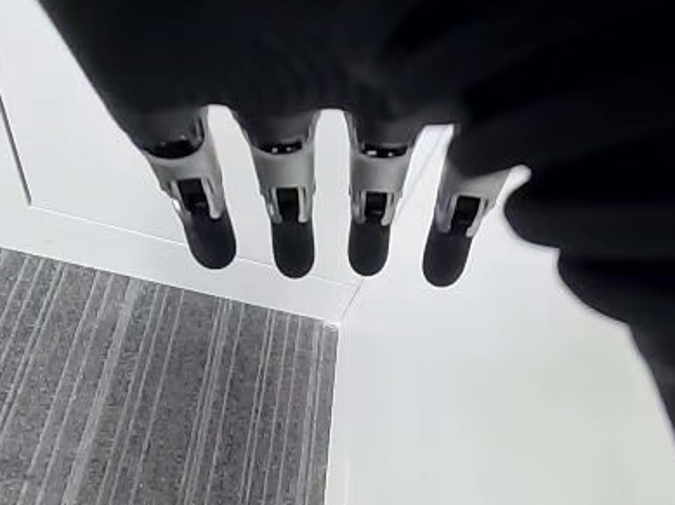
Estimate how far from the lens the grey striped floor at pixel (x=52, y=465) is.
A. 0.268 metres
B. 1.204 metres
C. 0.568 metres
C
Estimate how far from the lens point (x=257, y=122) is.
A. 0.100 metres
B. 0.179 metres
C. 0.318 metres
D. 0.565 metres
A
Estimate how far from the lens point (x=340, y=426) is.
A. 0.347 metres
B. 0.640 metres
B
